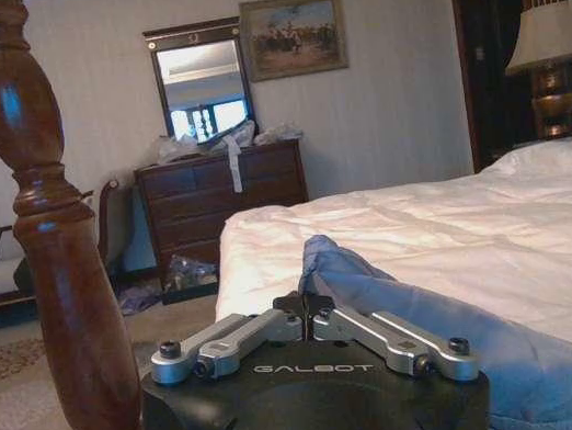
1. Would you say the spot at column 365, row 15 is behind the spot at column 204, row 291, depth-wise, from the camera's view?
yes
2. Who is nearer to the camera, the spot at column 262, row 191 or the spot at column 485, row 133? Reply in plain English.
That would be the spot at column 262, row 191.
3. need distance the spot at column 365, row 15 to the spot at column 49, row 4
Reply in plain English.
It's about 8.0 ft.
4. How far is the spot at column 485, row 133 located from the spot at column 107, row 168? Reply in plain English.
It comes to 10.1 ft.
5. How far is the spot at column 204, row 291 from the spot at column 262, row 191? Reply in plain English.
roughly 2.6 ft
